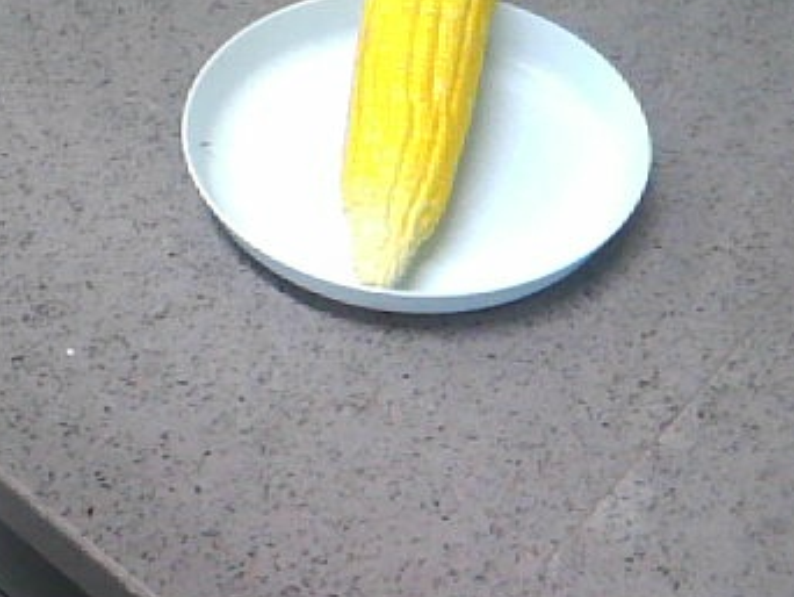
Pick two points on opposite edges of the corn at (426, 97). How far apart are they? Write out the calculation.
Real size ≈ 4.6 cm
Opposite edges: (354, 84), (473, 106)
Apparent size = sqrt((473 - 354)^2 + (106 - 84)^2) = 121 px
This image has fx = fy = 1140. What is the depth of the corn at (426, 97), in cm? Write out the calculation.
Distance from the camera = focal length * real size / apparent size = 1140 * 4.6 / 121 = 43.3 cm
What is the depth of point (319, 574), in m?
0.357
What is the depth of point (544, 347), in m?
0.414
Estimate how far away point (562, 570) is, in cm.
36.0
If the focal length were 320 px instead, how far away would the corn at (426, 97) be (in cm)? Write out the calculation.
Distance from the camera = focal length * real size / apparent size = 320 * 4.6 / 121 = 12.2 cm
